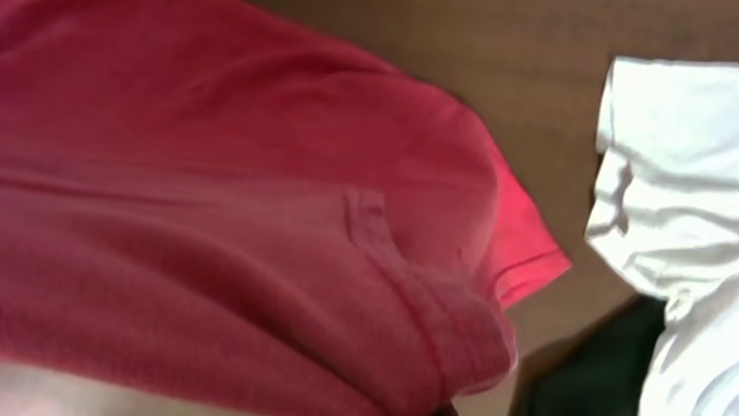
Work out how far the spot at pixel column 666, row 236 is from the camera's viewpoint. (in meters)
About 0.322m.
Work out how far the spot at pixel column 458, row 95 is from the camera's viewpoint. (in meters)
About 0.381m.
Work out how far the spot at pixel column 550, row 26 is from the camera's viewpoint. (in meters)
About 0.368m.
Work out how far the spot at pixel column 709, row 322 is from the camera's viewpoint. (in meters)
About 0.301m.
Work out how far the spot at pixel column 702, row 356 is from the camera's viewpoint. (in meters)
About 0.299m.
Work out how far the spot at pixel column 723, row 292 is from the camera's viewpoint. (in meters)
About 0.303m.
